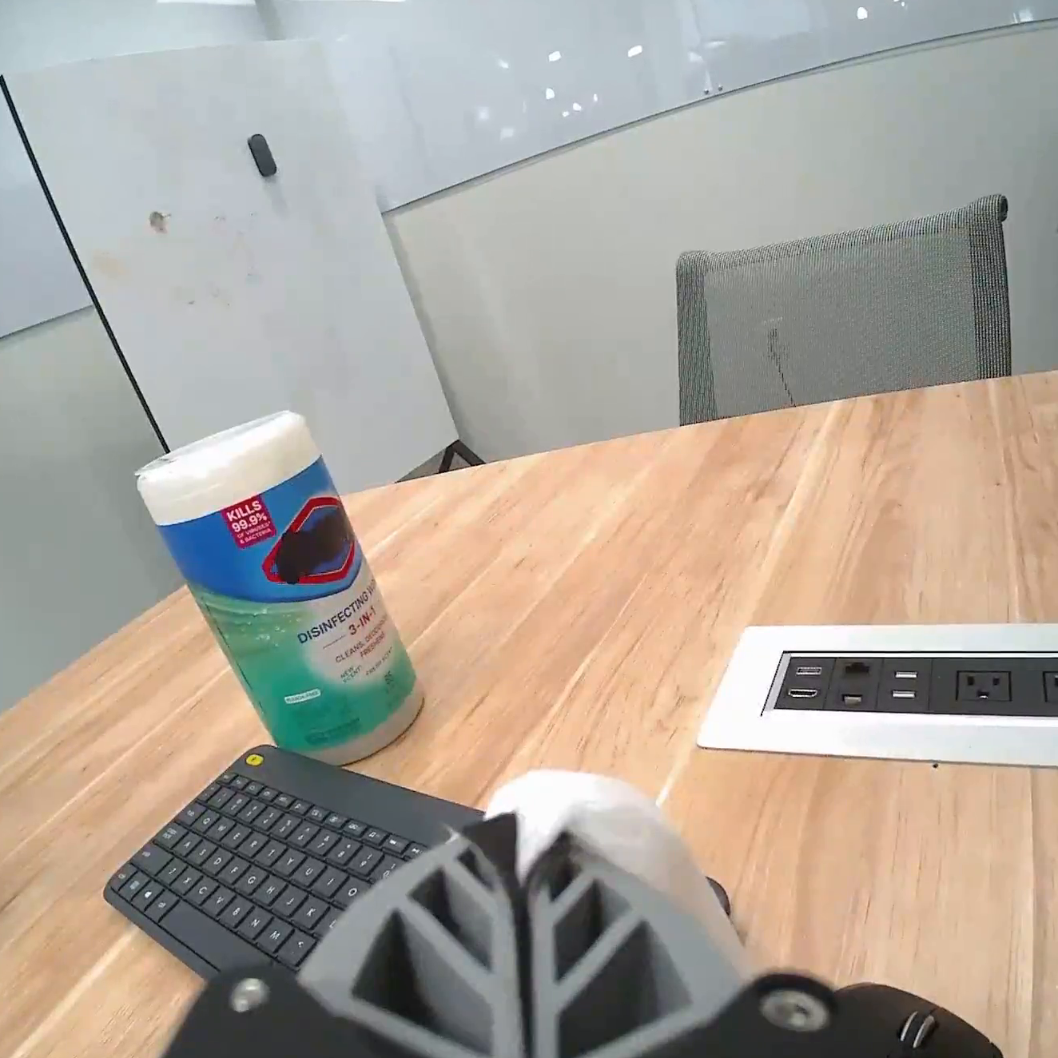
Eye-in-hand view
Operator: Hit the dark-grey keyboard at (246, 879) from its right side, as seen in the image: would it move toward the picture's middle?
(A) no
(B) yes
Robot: (A) no
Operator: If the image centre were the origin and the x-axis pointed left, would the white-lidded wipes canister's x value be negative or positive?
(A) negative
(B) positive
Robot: (B) positive
